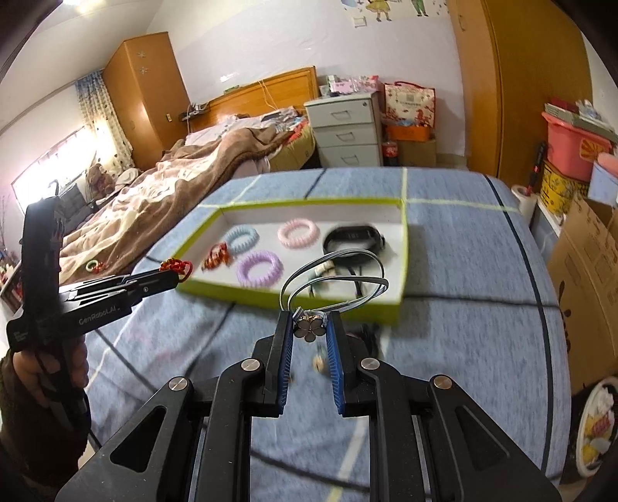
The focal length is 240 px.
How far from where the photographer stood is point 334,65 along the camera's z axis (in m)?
1.29

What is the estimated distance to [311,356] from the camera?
0.18 meters

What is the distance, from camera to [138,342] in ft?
0.73

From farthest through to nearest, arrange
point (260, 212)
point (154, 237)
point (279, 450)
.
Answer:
point (154, 237) → point (260, 212) → point (279, 450)

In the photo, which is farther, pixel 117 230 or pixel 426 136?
pixel 426 136

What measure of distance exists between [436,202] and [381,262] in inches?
5.77

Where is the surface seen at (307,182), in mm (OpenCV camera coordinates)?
(0, -140, 417)

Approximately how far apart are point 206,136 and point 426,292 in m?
2.07

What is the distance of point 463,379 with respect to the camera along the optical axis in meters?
0.13

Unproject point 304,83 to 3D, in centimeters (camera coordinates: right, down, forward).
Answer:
(-2.1, -128.1, 138.3)

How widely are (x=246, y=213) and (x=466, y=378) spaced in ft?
1.11

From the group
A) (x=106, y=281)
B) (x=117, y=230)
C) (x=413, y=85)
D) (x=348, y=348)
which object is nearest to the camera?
(x=348, y=348)

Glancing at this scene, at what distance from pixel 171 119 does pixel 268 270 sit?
244.4 cm

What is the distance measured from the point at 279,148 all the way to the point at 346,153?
0.43 m

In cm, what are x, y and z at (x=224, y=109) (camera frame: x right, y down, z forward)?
(-75.7, -136.7, 175.9)

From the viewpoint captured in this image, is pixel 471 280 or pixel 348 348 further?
pixel 471 280

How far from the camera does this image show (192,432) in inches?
2.02

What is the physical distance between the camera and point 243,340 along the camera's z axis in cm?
20.3

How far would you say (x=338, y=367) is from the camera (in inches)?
2.99

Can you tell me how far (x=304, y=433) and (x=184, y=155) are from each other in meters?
1.94

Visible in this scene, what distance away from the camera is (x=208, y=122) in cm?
189.8

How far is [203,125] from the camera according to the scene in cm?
193.7

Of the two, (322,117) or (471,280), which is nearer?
(471,280)
